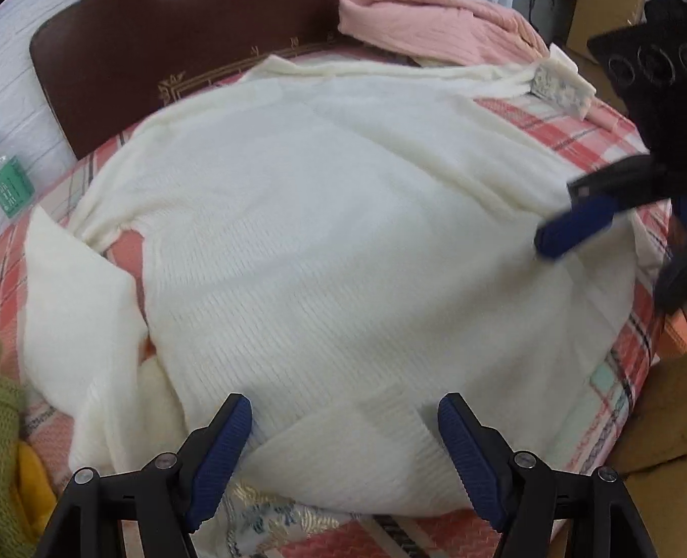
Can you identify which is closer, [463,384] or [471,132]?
[463,384]

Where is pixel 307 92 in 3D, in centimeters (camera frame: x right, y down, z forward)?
(-3.9, -20.6, 29.7)

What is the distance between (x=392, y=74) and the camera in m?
0.34

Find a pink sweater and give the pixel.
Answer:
(435, 16)

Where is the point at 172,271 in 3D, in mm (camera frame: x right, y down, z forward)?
(-99, -7, 163)

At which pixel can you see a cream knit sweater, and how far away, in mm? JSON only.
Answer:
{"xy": [344, 224], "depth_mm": 177}

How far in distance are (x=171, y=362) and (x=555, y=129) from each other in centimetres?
45.4

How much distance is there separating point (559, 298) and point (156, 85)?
0.53 m

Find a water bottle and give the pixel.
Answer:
(5, 178)

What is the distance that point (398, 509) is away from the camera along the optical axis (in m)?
0.09

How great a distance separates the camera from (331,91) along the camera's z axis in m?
0.30

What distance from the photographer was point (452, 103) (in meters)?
0.29

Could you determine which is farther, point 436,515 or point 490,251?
point 490,251

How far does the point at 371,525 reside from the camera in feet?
0.30

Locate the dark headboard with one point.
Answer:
[191, 37]

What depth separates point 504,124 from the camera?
250mm

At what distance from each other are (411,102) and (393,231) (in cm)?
19.6

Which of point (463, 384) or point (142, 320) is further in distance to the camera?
point (142, 320)

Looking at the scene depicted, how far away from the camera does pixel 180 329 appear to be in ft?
0.45

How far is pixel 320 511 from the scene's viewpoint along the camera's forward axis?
0.10 metres

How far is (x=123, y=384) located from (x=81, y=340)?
0.06 metres
